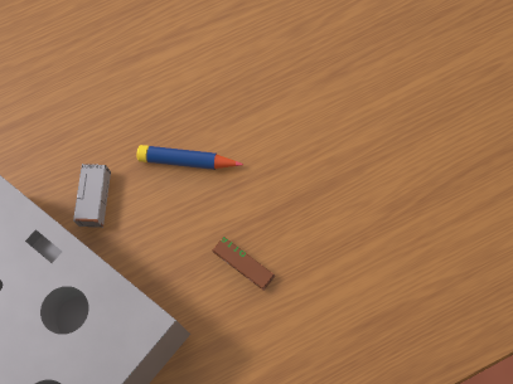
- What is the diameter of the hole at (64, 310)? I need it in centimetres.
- 3.7 cm
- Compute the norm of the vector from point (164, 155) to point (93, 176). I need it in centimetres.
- 6.3 cm
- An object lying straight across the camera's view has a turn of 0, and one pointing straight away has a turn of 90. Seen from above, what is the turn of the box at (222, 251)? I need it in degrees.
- 39°
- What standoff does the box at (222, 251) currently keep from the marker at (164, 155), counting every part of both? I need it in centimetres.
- 6.2 cm
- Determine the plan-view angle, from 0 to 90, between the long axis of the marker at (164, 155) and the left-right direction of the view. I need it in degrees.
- 8°
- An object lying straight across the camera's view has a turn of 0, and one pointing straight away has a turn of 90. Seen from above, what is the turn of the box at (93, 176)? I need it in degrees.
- 86°
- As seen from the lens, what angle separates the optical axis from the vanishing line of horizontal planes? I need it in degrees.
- 70°
